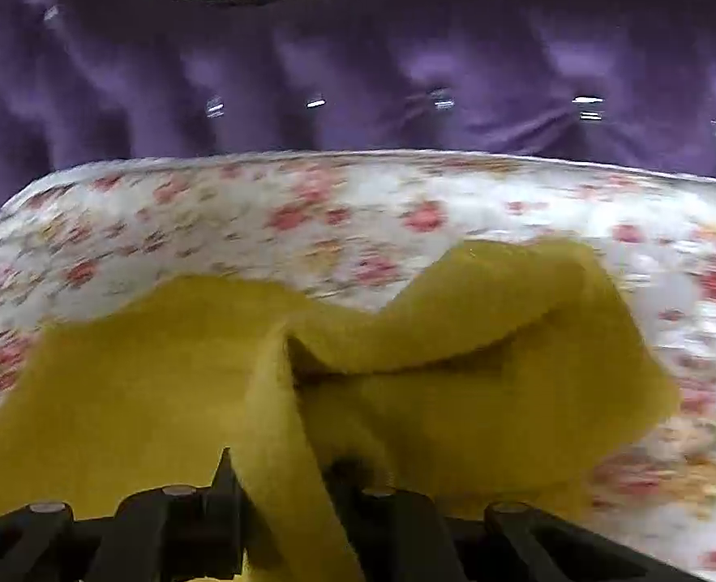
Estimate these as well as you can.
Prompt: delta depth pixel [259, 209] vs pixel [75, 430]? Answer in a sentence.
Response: I'd say 14 cm.

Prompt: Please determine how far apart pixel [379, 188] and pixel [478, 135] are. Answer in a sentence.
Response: It's about 8 cm.

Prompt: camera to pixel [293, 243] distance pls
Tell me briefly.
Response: Around 35 cm.

